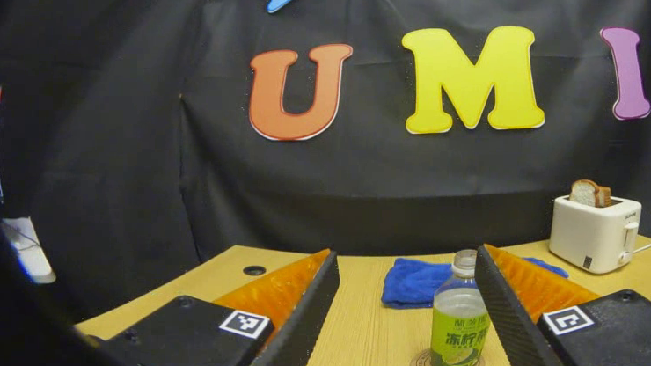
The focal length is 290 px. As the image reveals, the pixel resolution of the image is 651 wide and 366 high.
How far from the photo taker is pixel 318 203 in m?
0.672

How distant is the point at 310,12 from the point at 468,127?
56.5 centimetres

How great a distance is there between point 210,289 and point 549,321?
568mm

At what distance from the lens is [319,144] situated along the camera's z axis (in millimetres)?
659

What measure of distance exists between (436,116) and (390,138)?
11.6 centimetres

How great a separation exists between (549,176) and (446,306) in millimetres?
504

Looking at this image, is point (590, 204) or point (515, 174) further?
point (515, 174)

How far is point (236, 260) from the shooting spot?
0.655 m

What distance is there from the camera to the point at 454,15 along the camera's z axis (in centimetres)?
50.8

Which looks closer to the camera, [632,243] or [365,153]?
[632,243]

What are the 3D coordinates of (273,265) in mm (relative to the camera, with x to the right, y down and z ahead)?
(-131, 219, 635)

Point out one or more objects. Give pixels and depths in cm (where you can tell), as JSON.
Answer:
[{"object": "folded blue cloth", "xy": [413, 281], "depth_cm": 45.9}, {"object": "white toaster", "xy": [596, 232], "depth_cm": 31.5}, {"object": "water bottle", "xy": [460, 317]}]

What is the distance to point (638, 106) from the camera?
0.340 meters

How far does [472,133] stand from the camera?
53.0cm

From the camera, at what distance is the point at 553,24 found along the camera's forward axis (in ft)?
1.439

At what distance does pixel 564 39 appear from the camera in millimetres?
435

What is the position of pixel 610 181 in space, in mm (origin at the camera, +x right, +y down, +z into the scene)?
(665, 37, 419)
